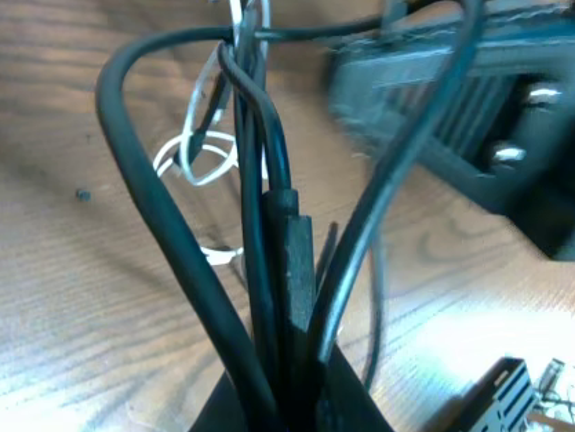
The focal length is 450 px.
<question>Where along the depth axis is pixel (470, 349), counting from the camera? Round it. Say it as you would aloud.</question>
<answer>fifty-four centimetres</answer>
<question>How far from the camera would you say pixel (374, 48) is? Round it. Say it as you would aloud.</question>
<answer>thirteen centimetres</answer>
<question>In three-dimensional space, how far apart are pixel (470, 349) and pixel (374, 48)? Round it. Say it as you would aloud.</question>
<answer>fifty centimetres</answer>
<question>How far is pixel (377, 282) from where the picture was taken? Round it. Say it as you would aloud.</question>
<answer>forty-six centimetres</answer>
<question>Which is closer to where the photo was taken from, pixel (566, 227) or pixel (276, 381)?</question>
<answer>pixel (276, 381)</answer>
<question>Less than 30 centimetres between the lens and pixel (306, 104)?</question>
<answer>no</answer>
